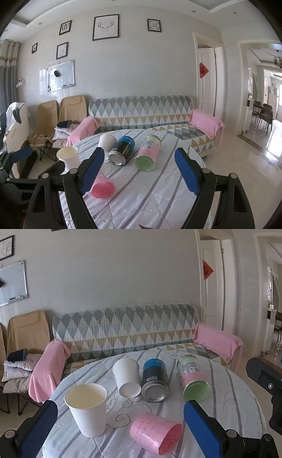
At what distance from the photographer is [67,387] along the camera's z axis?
0.37 m

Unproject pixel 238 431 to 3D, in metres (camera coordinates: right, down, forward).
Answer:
(0.201, 0.164, 0.218)

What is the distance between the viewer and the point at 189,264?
169.9 centimetres

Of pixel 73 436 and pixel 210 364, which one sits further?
pixel 210 364

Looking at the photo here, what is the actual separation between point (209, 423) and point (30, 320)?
1.61m

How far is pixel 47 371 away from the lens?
29.53 inches

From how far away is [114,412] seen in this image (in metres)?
0.29

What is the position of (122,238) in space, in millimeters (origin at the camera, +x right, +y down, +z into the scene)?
(-149, -1128, 1345)

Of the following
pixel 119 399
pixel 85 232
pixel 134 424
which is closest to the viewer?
pixel 134 424

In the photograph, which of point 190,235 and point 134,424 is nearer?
point 134,424

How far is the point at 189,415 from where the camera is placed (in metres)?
0.10

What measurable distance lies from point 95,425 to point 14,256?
5.856 feet

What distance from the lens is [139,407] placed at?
1.022 feet

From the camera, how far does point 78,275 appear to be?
1314mm

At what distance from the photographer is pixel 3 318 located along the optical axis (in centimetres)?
112.7

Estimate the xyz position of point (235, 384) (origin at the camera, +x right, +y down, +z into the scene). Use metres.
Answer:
(0.279, 0.108, 0.368)

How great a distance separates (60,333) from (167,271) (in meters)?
1.32

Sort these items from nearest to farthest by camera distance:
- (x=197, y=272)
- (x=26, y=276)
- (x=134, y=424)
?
(x=134, y=424)
(x=26, y=276)
(x=197, y=272)

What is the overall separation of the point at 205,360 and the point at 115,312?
111.8 cm

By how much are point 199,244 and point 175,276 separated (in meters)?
0.70

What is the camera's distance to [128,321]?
4.769 feet

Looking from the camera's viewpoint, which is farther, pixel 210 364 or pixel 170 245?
pixel 170 245

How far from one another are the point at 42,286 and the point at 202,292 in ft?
6.28
